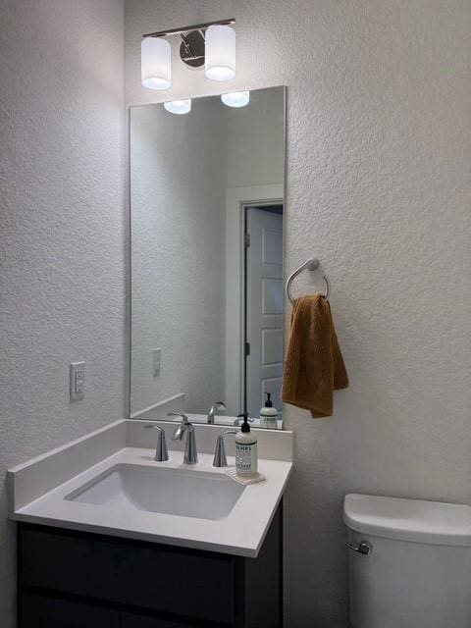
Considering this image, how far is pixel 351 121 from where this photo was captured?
1467mm

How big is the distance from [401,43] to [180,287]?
42.8 inches

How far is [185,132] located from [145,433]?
112 cm

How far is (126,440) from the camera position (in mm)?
1667

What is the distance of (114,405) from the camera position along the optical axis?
161 centimetres

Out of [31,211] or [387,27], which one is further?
[387,27]

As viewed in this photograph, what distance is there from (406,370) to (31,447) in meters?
1.13

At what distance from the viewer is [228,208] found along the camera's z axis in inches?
63.2

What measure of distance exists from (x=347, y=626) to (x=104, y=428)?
1045 mm

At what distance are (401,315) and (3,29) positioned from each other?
1.35 m

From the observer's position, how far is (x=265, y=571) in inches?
49.0

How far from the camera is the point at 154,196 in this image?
5.53 feet

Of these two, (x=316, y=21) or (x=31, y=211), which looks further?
(x=316, y=21)

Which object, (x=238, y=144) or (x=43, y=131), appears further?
(x=238, y=144)

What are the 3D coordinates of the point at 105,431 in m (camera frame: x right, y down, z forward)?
(-0.45, 0.40, 1.53)

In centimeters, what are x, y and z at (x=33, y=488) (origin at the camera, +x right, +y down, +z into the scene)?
(-54, 47, 120)

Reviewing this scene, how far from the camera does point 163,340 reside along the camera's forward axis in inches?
66.6

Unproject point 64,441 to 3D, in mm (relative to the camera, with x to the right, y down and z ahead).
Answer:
(-512, 380, 1339)

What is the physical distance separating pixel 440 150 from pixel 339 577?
142 centimetres

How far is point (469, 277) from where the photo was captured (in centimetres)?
137

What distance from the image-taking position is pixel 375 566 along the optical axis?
49.9 inches
